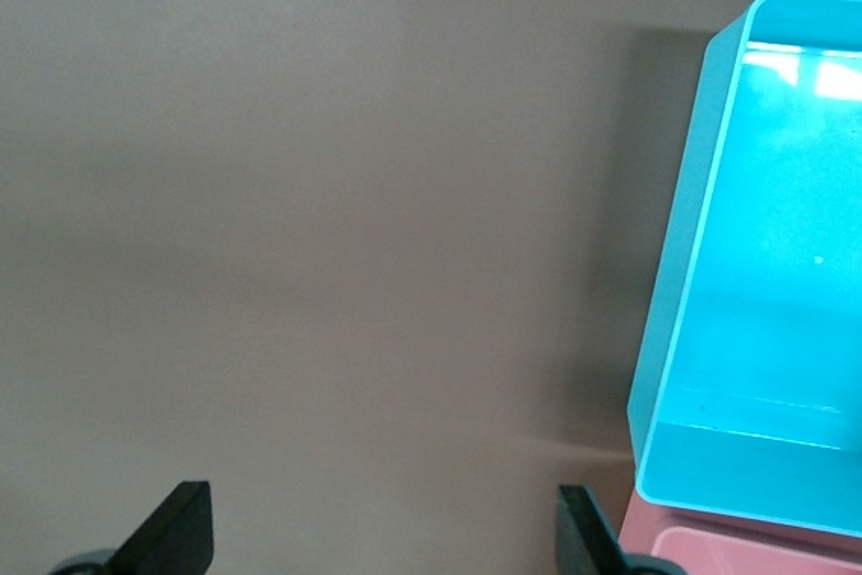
Give the distance from the end effector fingertips to the blue bin located at <682, 267>. Round it.
Answer:
28 cm
